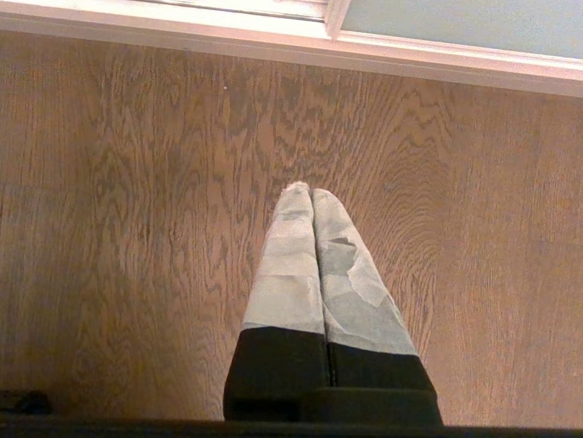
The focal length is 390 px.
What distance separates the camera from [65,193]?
574mm

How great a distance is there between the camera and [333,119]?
1.972ft

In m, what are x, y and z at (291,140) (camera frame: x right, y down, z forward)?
(0.000, -0.120, 0.597)

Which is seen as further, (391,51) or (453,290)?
(453,290)

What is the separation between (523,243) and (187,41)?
0.61 metres

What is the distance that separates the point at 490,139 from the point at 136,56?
56.0cm

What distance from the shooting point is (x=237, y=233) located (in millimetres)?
595

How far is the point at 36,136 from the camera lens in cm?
56.8

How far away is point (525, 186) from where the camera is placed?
63.0cm

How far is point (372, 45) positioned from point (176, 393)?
0.58 metres

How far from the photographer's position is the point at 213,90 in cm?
58.6

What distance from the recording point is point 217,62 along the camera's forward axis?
0.59m

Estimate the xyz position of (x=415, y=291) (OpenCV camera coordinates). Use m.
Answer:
(0.195, 0.115, 0.621)

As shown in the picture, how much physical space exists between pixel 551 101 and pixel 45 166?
2.598ft

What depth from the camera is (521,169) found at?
0.63 m

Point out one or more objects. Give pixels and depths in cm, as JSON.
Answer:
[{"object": "sliding wardrobe door", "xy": [489, 25], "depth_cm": 45.8}]
